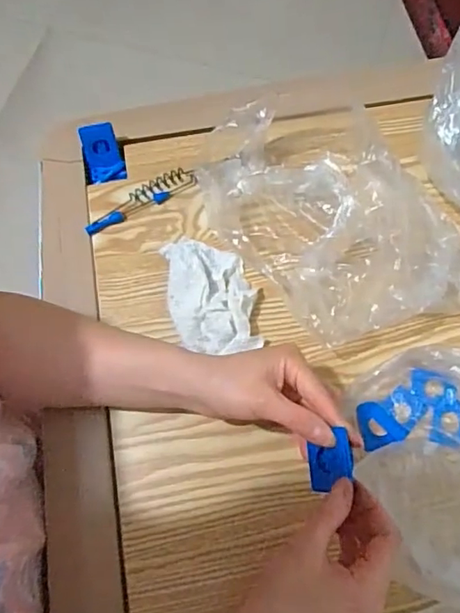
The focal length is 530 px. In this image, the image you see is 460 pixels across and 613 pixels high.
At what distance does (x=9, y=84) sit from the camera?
2045mm

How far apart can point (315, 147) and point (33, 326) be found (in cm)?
32.8

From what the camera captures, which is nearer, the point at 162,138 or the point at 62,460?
the point at 162,138

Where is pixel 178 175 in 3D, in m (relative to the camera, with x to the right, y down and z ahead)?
(-0.051, -0.131, 0.533)

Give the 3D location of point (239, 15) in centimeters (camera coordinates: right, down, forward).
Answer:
(3.5, -104.5, 191.6)

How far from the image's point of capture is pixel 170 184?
532 millimetres

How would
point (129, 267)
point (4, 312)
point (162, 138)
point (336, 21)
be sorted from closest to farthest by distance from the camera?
point (4, 312), point (129, 267), point (162, 138), point (336, 21)

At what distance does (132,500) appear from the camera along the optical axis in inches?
17.08

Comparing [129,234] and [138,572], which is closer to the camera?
[138,572]

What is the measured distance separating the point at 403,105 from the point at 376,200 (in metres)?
0.179

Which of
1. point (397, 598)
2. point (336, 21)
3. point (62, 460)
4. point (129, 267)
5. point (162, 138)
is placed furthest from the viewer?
point (336, 21)

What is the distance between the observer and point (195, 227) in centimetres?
52.0

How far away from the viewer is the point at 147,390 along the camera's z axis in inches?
16.38

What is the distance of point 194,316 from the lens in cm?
47.1

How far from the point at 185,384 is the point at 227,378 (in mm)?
35

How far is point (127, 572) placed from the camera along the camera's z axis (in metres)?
0.414

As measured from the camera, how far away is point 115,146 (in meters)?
0.552

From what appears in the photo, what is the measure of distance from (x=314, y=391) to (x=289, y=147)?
0.282 meters

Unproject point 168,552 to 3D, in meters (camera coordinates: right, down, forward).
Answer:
(-0.049, 0.194, 0.418)

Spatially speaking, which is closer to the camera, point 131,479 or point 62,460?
point 131,479

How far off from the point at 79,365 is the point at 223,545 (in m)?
0.183

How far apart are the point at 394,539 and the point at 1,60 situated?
7.188 feet

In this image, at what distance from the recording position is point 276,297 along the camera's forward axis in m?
0.491
